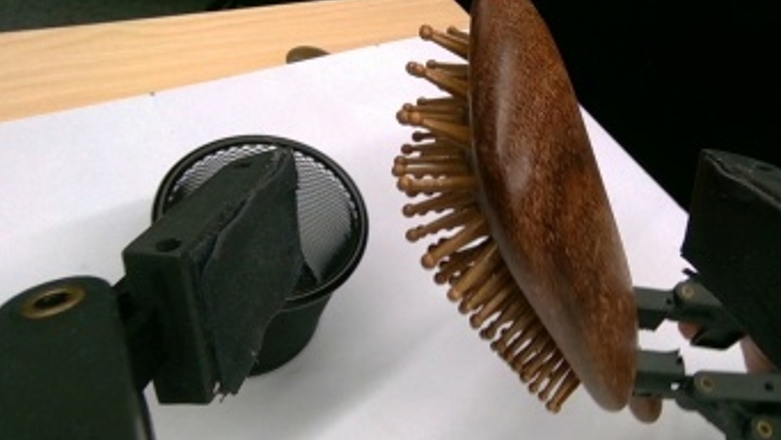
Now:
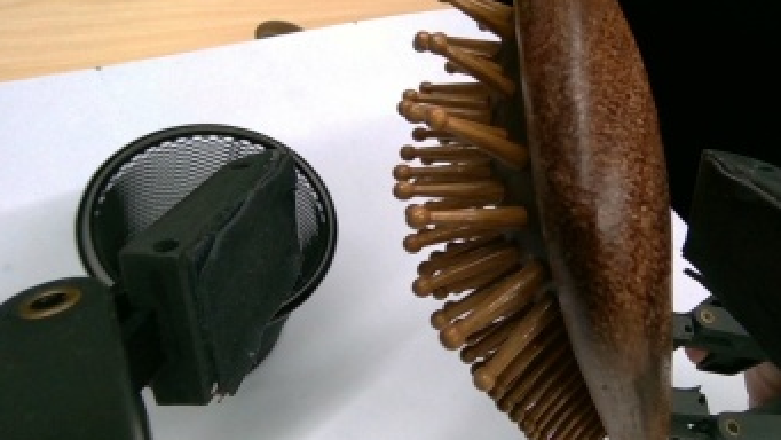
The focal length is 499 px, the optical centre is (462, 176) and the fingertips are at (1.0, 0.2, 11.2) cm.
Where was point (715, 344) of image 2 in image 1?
[699, 318]
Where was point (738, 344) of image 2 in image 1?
[719, 317]
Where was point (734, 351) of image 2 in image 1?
[716, 323]
